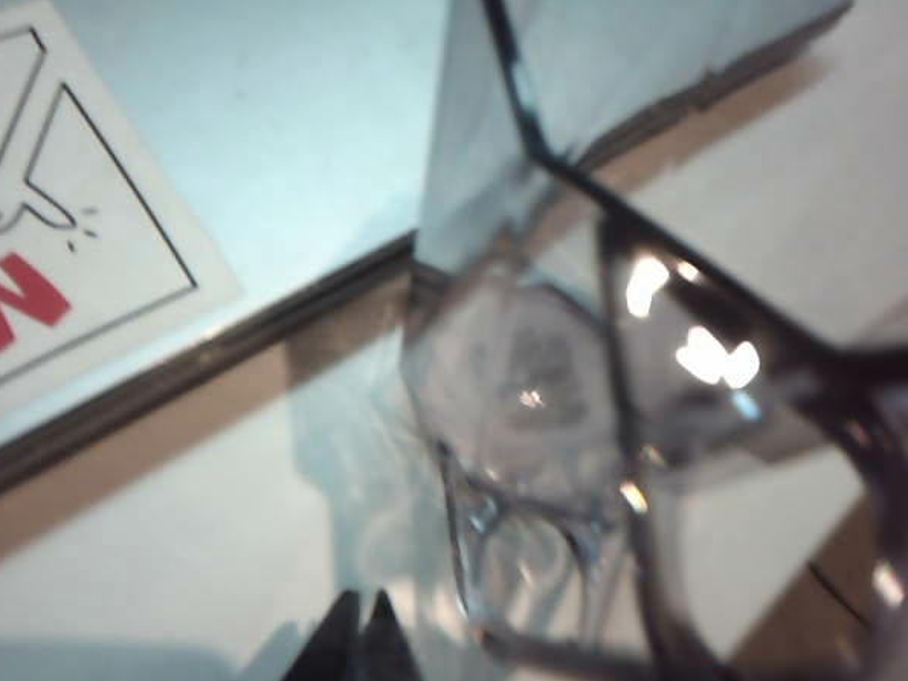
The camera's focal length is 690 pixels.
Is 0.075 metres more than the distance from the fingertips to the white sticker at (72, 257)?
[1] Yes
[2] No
2

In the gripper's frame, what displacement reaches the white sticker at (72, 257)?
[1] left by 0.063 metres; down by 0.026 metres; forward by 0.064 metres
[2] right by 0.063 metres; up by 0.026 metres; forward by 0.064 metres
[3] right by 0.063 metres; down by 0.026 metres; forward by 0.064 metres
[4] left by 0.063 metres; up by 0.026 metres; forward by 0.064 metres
4

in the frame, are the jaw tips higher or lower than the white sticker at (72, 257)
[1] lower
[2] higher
1

